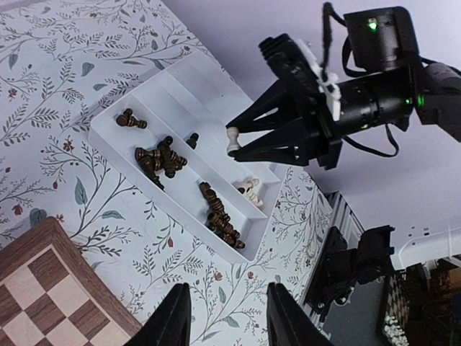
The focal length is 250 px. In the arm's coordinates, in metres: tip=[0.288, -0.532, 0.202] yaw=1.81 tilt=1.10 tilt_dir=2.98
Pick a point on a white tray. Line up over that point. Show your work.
White tray: at (191, 97)
Spot straight below the gripper: (122, 289)
Error right in the picture ~ 0.046 m
Error up in the picture ~ 0.276 m
Picture right, in the arm's axes = (cos(yaw), sin(yaw)) = (cos(1.81), sin(1.81)) = (-0.237, 0.972)
Picture up, in the arm's axes = (-sin(yaw), cos(yaw)) = (-0.972, -0.237)
Move = error right * picture right + error up * picture up = 0.046 * (-0.237, 0.972) + 0.276 * (-0.972, -0.237) = (-0.279, -0.021) m
New position = tip + move = (0.288, -0.532) + (-0.279, -0.021) = (0.009, -0.553) m
Length of the move = sqrt((-0.279)**2 + (-0.021)**2) = 0.280 m
Lined up to begin with (within 0.02 m)? 0.280 >= 0.02, so no
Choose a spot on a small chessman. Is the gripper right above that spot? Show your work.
Small chessman: at (220, 223)
Spot straight below the gripper: (122, 289)
Error right in the picture ~ 0.113 m
Error up in the picture ~ 0.095 m
Picture right, in the arm's axes = (cos(yaw), sin(yaw)) = (cos(1.81), sin(1.81)) = (-0.237, 0.972)
Picture up, in the arm's axes = (-sin(yaw), cos(yaw)) = (-0.972, -0.237)
Move = error right * picture right + error up * picture up = 0.113 * (-0.237, 0.972) + 0.095 * (-0.972, -0.237) = (-0.119, 0.087) m
New position = tip + move = (0.288, -0.532) + (-0.119, 0.087) = (0.169, -0.445) m
Length of the move = sqrt((-0.119)**2 + 0.087**2) = 0.147 m
Lined up (within 0.02 m)? 0.147 >= 0.02, so no
